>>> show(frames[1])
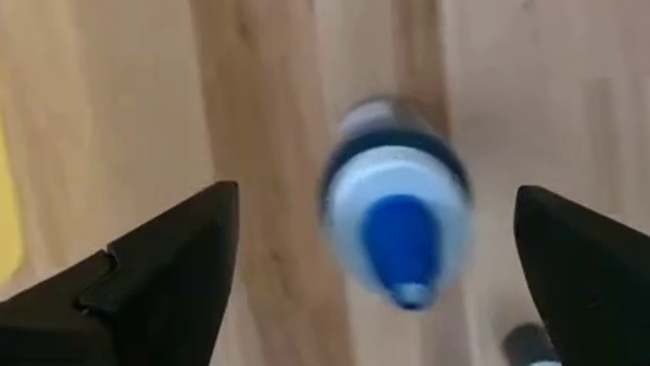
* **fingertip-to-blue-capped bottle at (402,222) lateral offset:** 1mm right
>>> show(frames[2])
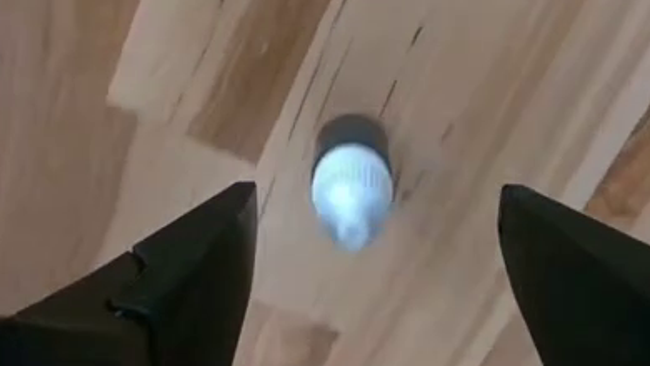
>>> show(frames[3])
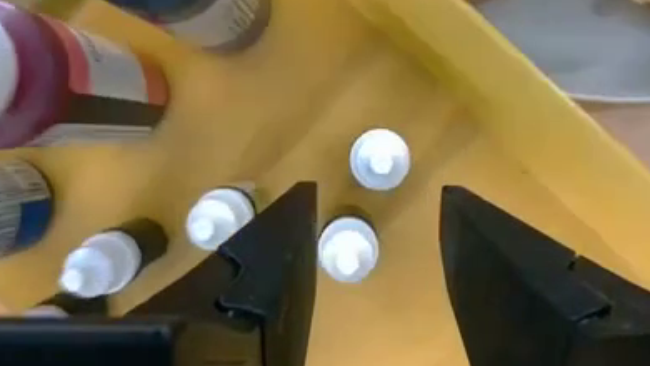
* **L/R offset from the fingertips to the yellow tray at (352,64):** 6mm left
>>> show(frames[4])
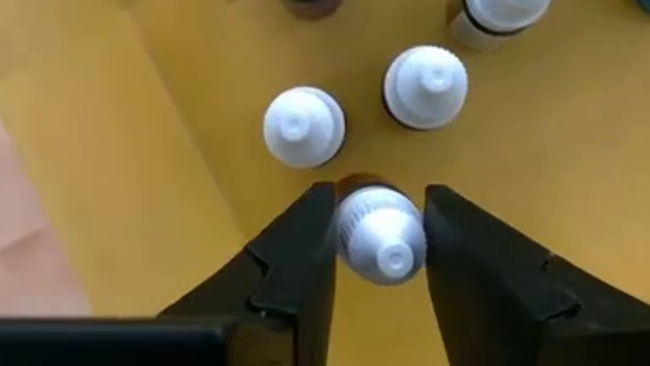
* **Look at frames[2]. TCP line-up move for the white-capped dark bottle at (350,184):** 8mm left, 6mm up
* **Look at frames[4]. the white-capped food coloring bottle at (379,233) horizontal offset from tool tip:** 3mm left
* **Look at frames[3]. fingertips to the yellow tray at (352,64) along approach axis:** 90mm
